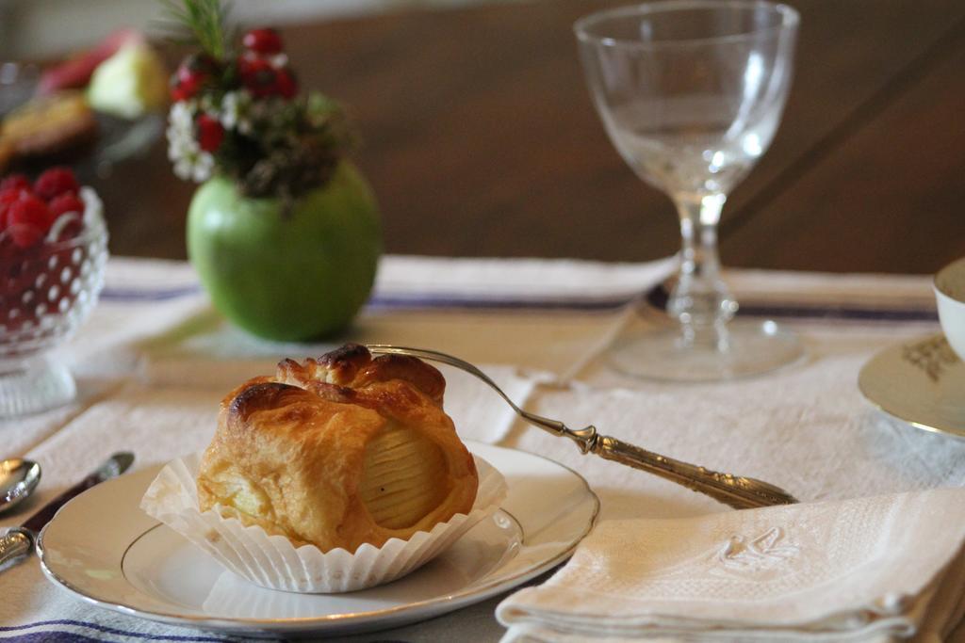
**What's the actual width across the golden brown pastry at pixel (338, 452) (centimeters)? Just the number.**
7.0

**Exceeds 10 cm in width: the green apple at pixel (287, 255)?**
no

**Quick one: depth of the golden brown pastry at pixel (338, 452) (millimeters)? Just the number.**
527

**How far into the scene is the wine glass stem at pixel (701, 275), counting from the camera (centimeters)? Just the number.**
75.1

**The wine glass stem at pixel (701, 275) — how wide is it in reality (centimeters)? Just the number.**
1.5

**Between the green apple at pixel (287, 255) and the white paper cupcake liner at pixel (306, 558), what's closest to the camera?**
white paper cupcake liner

